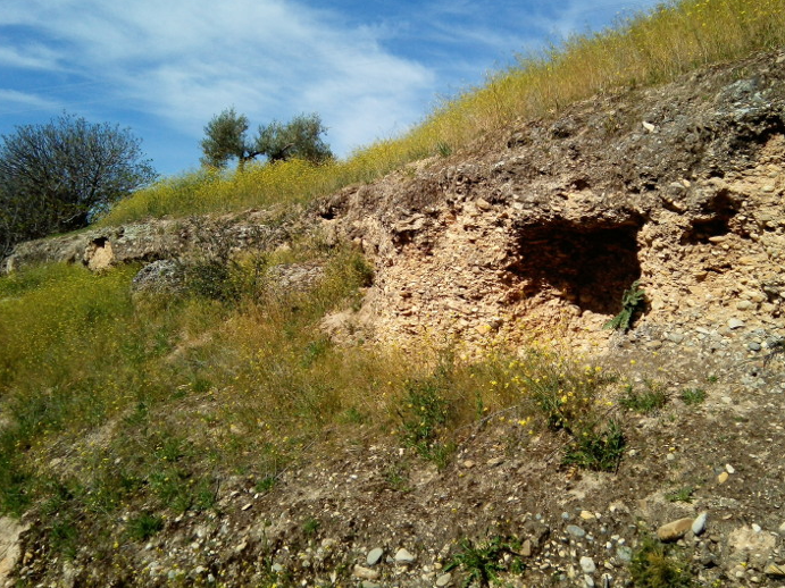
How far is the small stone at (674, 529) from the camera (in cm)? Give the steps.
Edges: (656, 535), (693, 521)
True size ≈ 24.0 cm
Apparent size = sqrt((693 - 656)^2 + (535 - 521)^2) = 40 px
Focal length ≈ 540 px
Distance from the camera = focal length * true size / apparent size = 540 * 24.0 / 40 = 324.0 cm
